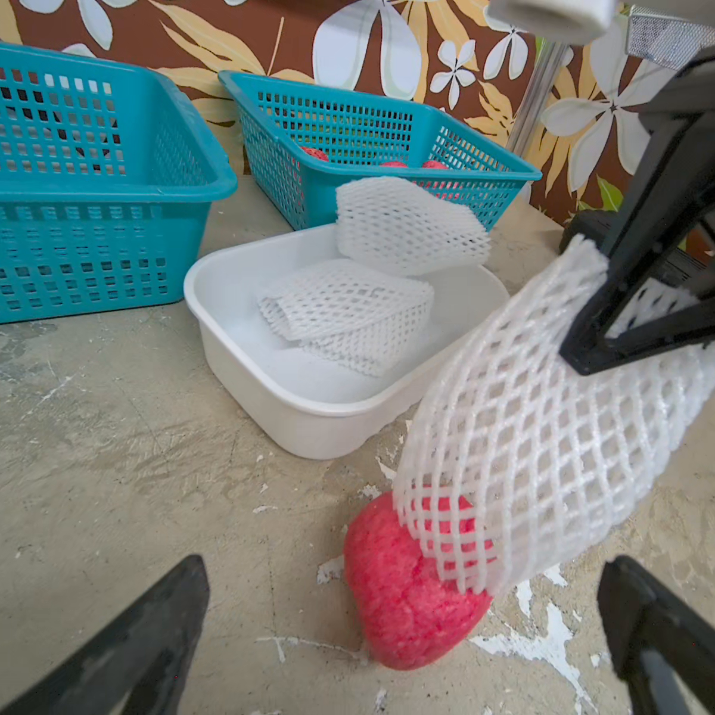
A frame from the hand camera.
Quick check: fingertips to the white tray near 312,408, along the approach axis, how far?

Close to 0.113 m.

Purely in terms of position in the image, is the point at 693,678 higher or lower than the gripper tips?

The point at 693,678 is lower in the image.

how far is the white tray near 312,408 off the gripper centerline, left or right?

Roughly 0.049 m to the left.

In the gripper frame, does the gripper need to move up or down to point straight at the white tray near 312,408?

Move the gripper down.

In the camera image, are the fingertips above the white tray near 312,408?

No.

